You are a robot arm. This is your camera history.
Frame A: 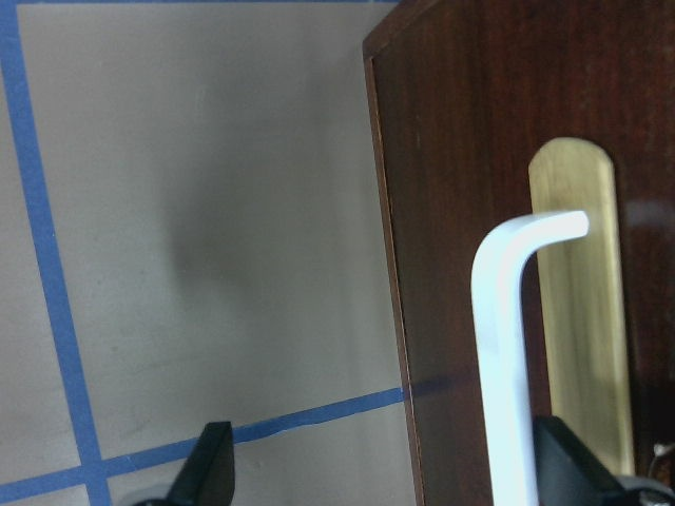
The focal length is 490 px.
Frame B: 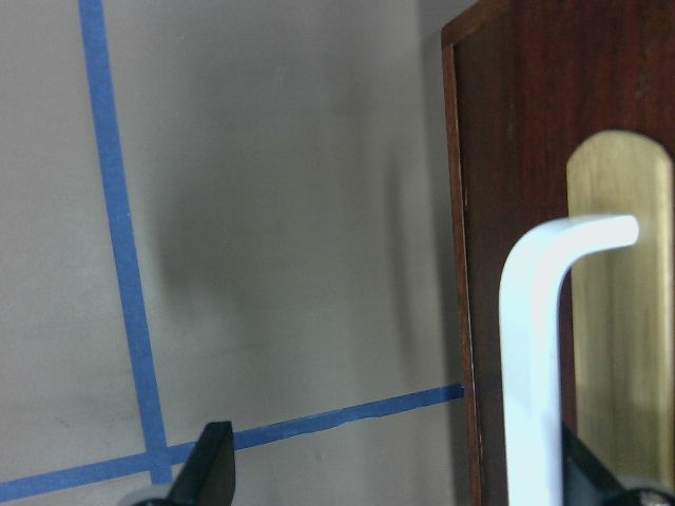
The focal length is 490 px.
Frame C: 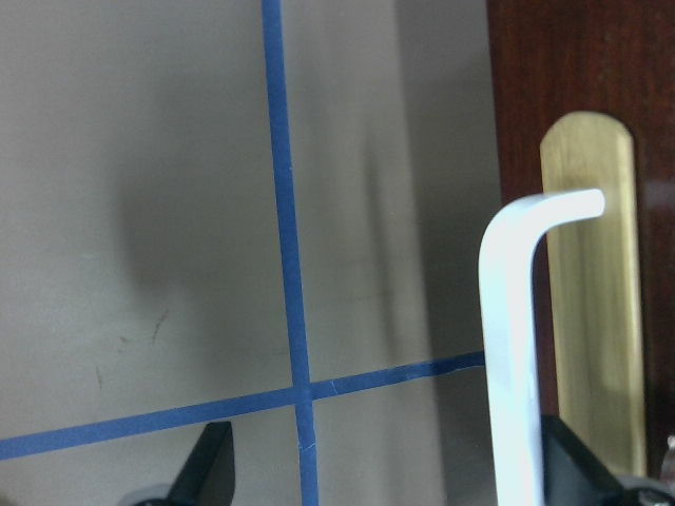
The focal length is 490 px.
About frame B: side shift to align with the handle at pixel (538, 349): 4.2 centimetres to the right
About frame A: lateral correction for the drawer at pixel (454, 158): 3.5 centimetres to the right
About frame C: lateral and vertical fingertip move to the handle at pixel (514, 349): 3.3 centimetres to the right, 3.7 centimetres up
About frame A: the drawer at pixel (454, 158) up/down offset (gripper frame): 9.2 centimetres up
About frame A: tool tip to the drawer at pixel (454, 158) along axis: 5.5 centimetres
